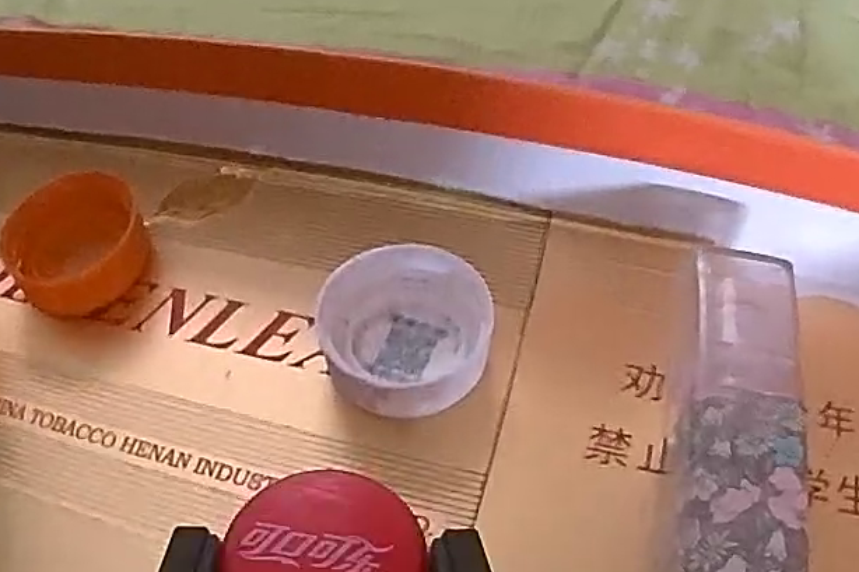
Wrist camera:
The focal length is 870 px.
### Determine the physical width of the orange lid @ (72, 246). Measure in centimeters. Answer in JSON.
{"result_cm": 2.9}

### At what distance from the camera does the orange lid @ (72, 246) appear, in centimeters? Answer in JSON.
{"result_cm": 17.4}

